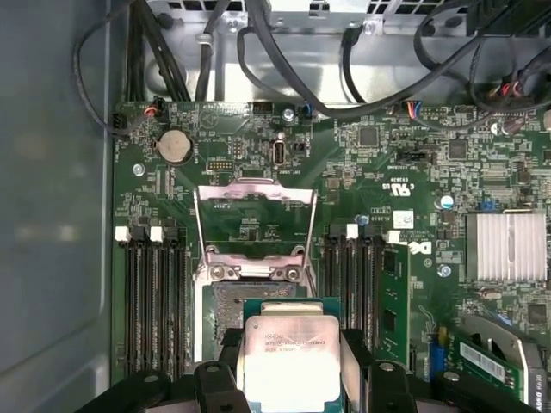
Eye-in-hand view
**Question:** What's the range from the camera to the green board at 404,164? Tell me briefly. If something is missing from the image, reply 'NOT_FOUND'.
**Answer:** Roughly 8.6 inches.

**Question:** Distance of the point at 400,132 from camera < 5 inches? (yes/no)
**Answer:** no

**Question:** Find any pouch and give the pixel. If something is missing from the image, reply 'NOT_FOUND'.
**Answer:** NOT_FOUND

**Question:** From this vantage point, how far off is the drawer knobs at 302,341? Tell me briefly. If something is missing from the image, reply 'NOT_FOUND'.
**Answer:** NOT_FOUND

